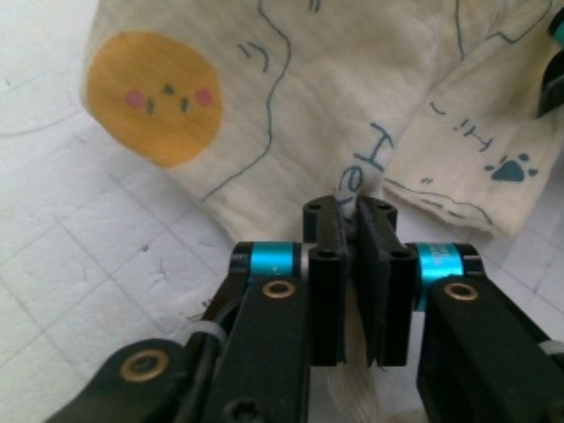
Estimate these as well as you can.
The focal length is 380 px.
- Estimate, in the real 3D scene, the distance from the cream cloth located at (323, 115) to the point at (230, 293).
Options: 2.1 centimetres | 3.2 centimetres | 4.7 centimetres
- 4.7 centimetres
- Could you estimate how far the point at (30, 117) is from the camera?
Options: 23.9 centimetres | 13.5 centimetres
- 13.5 centimetres
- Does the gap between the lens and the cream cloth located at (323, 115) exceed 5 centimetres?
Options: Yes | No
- Yes
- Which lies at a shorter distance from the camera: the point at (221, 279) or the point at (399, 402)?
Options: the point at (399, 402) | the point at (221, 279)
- the point at (399, 402)
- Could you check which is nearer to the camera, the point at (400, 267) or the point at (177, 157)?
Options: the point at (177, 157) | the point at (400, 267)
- the point at (400, 267)
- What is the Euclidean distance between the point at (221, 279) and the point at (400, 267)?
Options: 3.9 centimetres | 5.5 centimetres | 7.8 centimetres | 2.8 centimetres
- 5.5 centimetres
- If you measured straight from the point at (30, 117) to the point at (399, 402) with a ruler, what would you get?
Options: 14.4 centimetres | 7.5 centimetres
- 14.4 centimetres
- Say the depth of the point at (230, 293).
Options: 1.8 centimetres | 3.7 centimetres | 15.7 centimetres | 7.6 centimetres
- 7.6 centimetres
